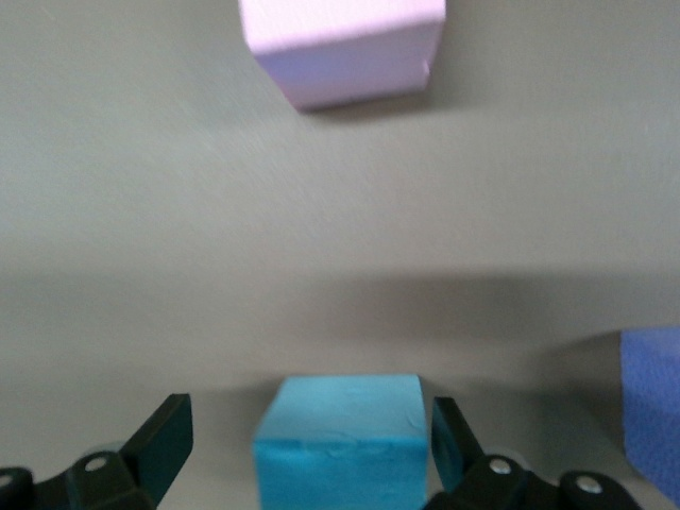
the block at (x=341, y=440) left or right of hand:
Right
